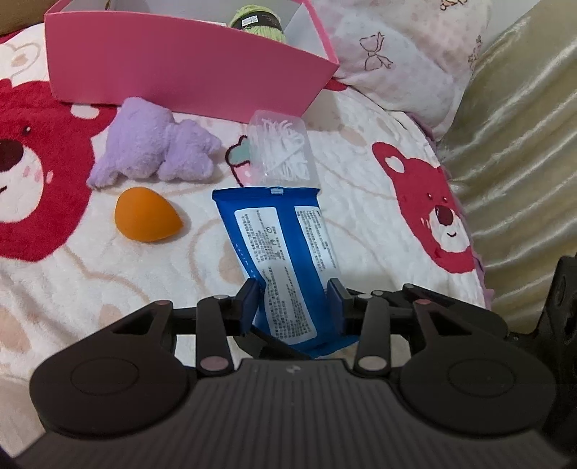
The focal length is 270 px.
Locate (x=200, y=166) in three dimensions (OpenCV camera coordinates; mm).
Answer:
(-74, -46, 210)

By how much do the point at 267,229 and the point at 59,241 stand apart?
0.530 ft

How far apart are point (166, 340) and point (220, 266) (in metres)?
0.13

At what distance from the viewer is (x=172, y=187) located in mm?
212

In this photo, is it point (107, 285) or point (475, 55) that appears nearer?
point (107, 285)

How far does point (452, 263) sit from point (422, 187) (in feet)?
0.41

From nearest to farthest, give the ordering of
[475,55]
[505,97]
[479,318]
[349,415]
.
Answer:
1. [349,415]
2. [479,318]
3. [475,55]
4. [505,97]

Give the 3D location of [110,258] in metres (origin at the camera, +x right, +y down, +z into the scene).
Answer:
(-0.132, 0.027, 0.164)

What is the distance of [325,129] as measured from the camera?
13.11 inches

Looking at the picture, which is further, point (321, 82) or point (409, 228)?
point (409, 228)

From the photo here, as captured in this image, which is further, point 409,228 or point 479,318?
point 409,228

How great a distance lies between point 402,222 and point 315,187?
0.461 feet

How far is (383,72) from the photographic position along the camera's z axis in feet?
1.27

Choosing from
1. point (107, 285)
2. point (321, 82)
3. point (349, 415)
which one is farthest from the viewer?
point (321, 82)

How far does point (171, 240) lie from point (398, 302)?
16.7cm

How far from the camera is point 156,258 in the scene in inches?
7.14

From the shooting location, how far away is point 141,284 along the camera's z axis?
0.552ft

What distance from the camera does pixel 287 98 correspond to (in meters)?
0.25

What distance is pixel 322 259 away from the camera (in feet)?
0.56

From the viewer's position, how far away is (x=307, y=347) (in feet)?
0.48

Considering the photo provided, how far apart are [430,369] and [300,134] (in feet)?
0.84

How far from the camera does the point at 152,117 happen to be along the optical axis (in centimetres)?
19.2

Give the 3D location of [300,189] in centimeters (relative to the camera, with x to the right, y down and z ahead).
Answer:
(0.7, -2.4, 19.7)
